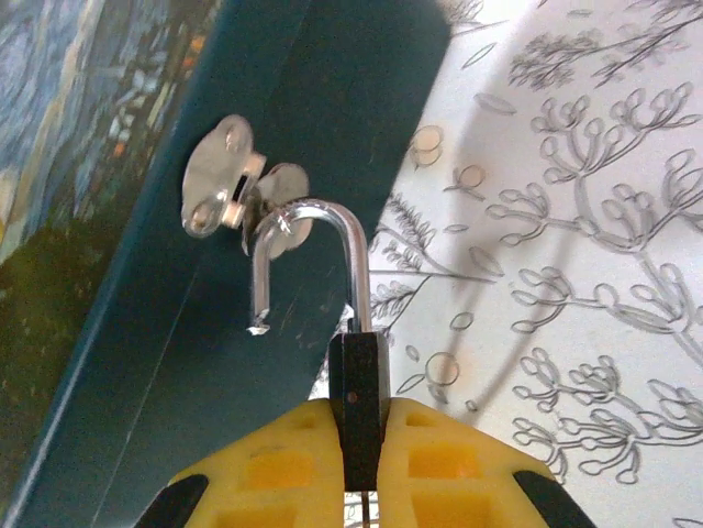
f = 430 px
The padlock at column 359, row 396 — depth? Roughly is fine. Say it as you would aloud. eight centimetres
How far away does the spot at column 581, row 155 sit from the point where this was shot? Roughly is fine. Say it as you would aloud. eleven centimetres
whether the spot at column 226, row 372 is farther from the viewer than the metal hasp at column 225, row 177 yep
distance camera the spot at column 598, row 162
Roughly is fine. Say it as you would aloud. eleven centimetres
